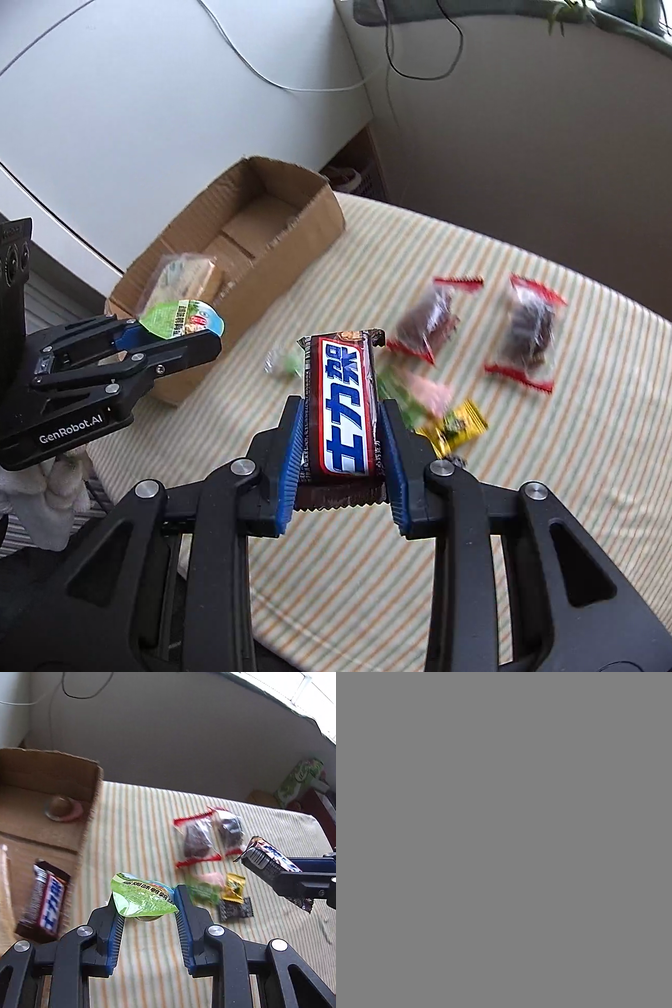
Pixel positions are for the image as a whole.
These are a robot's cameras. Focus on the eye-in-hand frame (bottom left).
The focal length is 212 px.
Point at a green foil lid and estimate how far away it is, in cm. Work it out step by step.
Position in the image: (141, 898)
Edges: (111, 891), (178, 909)
Span in the image = sqrt((178 - 111)^2 + (909 - 891)^2) = 69 px
Actual span ≈ 3.2 cm
Distance = focal length * actual span / span in the image = 212 * 3.2 / 69 = 9.8 cm
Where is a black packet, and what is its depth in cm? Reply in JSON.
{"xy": [234, 908], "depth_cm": 23.4}
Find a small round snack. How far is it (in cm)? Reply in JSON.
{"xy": [61, 809], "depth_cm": 23.7}
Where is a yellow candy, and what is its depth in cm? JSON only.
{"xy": [234, 888], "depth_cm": 24.9}
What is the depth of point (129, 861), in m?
0.243
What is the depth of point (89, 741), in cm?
62.4
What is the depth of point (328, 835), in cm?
66.3
